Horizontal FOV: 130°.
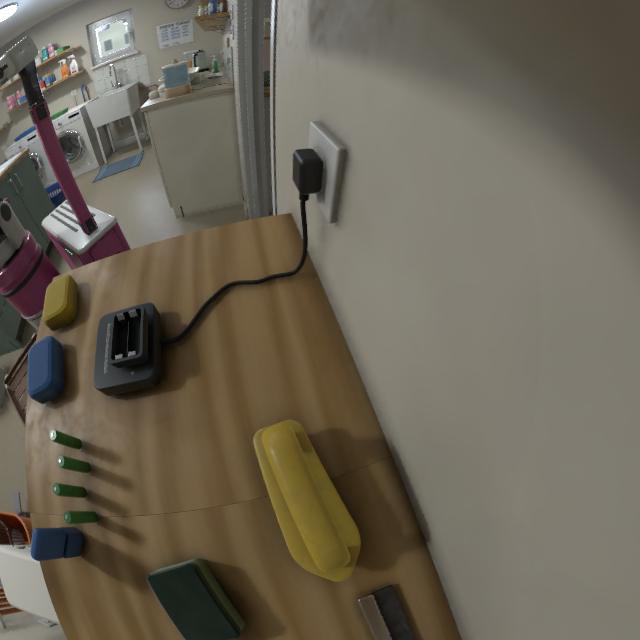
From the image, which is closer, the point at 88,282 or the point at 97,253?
the point at 88,282

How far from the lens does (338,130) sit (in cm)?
21.0

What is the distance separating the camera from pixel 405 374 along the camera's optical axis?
210mm

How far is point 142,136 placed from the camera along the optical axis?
2.69 metres

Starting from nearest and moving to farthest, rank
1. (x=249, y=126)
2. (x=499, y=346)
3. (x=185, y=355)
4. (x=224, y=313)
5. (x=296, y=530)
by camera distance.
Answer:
(x=499, y=346)
(x=296, y=530)
(x=185, y=355)
(x=224, y=313)
(x=249, y=126)

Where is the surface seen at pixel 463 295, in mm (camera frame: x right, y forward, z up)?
(73, 130, 12)

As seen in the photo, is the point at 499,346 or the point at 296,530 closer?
the point at 499,346

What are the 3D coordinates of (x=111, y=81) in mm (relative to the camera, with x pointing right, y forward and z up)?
(-2511, 1830, 2873)

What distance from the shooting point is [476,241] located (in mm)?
112

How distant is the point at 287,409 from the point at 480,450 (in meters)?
0.20

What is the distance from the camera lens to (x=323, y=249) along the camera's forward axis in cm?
34.1

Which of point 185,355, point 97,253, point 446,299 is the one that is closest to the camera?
point 446,299

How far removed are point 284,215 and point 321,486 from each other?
16.27 inches

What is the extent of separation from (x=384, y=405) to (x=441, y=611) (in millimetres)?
257

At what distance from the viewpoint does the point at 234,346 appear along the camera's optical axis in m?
0.32

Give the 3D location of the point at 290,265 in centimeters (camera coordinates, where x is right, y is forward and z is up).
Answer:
(-4.2, 39.8, 7.8)

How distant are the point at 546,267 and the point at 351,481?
0.836 ft

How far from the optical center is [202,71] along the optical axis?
68.43 inches

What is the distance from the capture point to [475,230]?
110mm

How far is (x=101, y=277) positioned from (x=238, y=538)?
0.43 meters

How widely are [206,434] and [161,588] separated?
0.579 feet

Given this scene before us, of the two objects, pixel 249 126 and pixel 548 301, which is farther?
pixel 249 126

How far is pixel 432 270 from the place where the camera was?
0.492ft
